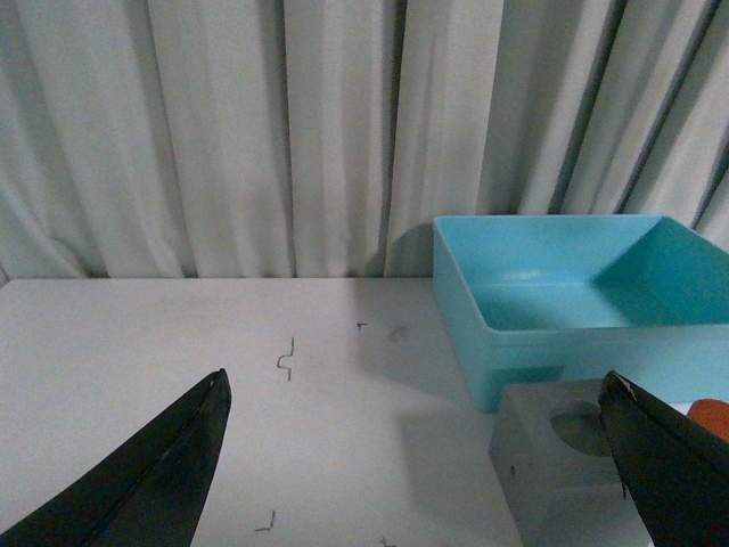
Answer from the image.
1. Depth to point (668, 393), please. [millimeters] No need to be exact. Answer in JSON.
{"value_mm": 431}
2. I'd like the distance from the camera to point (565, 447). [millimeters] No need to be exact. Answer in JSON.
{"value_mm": 296}
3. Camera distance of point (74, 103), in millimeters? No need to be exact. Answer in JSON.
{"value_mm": 479}
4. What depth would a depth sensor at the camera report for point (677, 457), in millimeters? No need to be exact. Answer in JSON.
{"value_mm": 78}
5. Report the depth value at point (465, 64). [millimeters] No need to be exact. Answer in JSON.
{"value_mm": 468}
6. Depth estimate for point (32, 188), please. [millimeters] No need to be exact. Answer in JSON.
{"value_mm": 546}
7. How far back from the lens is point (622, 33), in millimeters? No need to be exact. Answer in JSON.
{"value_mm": 474}
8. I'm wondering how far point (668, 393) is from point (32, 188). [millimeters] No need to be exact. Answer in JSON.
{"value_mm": 736}
